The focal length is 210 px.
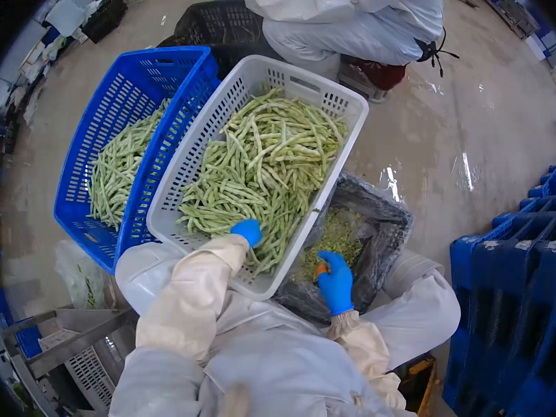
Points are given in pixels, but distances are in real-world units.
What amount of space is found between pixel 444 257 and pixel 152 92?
140.1cm

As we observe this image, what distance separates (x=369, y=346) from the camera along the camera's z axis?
312mm

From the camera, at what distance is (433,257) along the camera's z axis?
665mm

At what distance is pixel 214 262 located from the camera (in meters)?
0.370

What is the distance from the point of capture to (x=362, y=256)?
65.8 centimetres

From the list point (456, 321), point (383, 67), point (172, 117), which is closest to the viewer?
point (456, 321)

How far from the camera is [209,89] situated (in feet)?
1.741

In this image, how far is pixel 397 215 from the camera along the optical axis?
0.543m

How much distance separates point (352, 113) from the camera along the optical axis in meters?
0.535

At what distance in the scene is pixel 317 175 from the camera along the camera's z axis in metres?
0.587

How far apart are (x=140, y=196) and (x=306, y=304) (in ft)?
1.731

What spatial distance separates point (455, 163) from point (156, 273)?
107.6 centimetres

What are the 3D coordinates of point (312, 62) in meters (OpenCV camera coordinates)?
(0.097, -0.442, 0.530)

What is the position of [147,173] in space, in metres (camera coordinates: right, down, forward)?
(-0.314, -0.089, 0.439)

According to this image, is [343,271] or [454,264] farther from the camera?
[454,264]

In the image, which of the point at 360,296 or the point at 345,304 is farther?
the point at 360,296

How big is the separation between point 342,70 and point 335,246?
0.677 m

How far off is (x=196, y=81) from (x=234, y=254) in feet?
1.475

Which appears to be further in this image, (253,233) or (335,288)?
(253,233)

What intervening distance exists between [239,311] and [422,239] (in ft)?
2.302

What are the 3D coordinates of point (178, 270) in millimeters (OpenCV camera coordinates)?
(-184, 111, 351)

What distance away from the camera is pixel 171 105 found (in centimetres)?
41.3

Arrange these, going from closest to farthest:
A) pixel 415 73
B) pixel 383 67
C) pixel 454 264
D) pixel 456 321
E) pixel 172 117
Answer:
pixel 456 321
pixel 172 117
pixel 383 67
pixel 454 264
pixel 415 73
